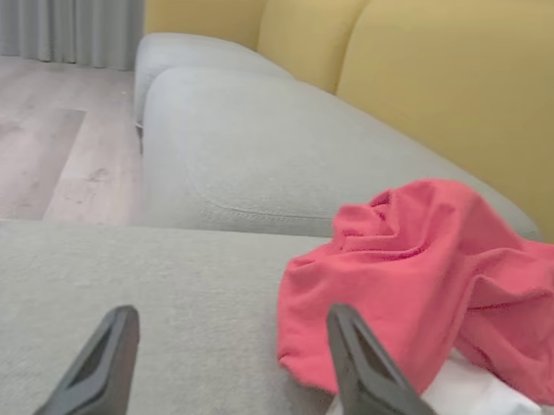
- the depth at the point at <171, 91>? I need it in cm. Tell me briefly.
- The point at <171, 91> appears at a camera distance of 118.8 cm.
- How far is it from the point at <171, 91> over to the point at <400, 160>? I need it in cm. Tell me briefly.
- Straight-line distance, the point at <171, 91> to the point at <400, 160>: 62.6 cm.
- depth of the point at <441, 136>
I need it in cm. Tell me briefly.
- Along the camera's viewing axis, the point at <441, 136> is 109.0 cm out.
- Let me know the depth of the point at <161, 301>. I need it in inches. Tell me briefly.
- The point at <161, 301> is at a depth of 11.1 in.
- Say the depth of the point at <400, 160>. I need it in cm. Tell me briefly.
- The range from the camera to the point at <400, 160> is 80.7 cm.
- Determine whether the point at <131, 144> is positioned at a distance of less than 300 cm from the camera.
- Yep.
